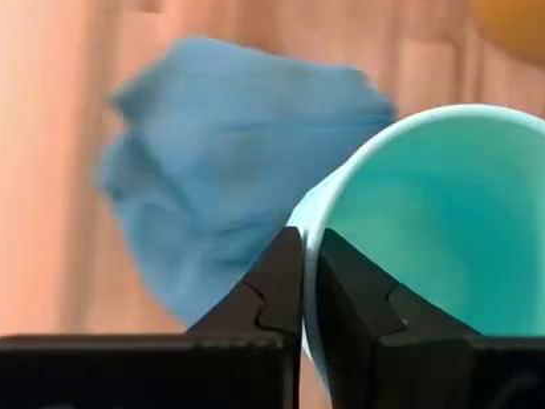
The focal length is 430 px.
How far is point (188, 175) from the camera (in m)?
0.28
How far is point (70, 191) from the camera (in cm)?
32.4
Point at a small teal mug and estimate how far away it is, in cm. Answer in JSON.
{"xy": [474, 198], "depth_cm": 13.5}
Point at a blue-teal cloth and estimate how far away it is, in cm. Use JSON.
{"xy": [249, 118], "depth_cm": 27.6}
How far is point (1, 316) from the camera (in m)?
0.32
